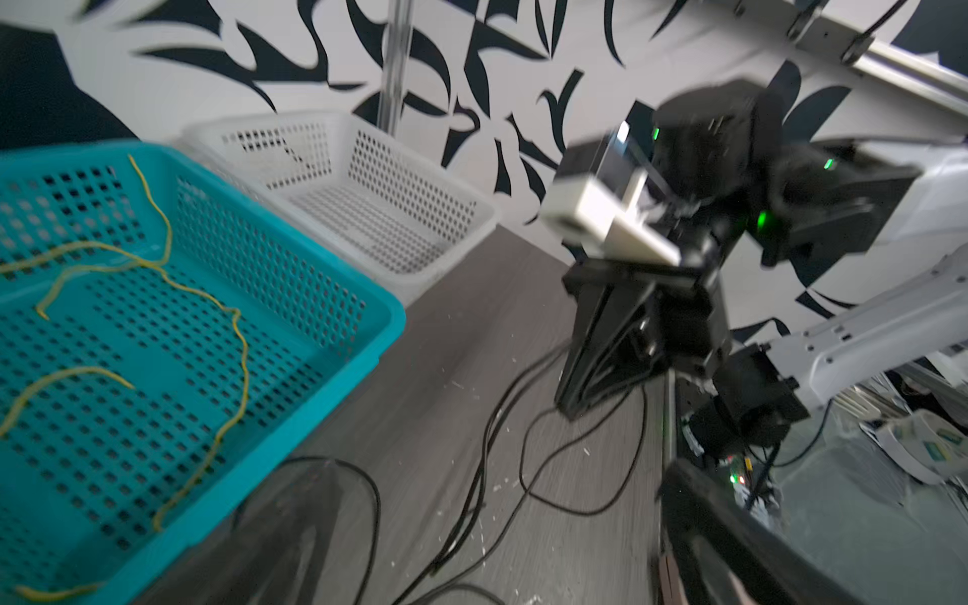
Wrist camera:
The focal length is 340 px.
[request] What is the current distance between the fingertips and the blue basket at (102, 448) in cm? A rough figure will do. Reply in plain English.
[reply] I'd put it at 34 centimeters.
